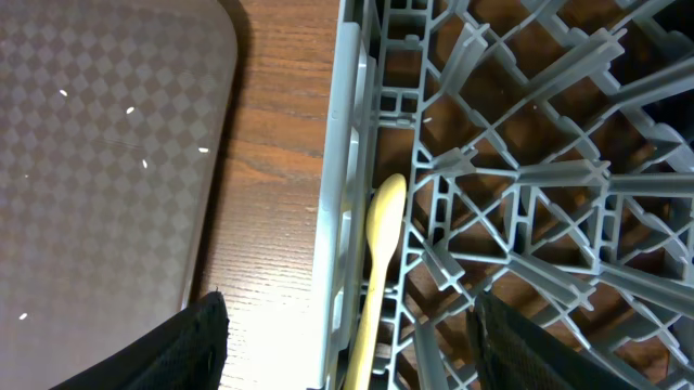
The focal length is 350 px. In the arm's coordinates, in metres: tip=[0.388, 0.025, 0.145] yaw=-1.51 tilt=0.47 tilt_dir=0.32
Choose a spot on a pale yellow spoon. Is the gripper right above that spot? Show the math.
Pale yellow spoon: at (384, 217)
Going straight down, the gripper lands at: (370, 254)
Gap right in the picture ≈ 0.008 m
Gap up in the picture ≈ 0.024 m
Picture right, in the arm's axes = (cos(yaw), sin(yaw)) = (cos(-1.51), sin(-1.51)) = (0.061, -0.998)
Picture up, in the arm's axes = (-sin(yaw), cos(yaw)) = (0.998, 0.061)
Move = gap right * picture right + gap up * picture up = 0.008 * (0.061, -0.998) + 0.024 * (0.998, 0.061) = (0.024, -0.007) m
New position = tip + move = (0.388, 0.025) + (0.024, -0.007) = (0.412, 0.018) m
Distance to move = sqrt(0.024^2 + (-0.007)^2) = 0.025 m
Lined up (within 0.02 m)? 0.025 >= 0.02, so no
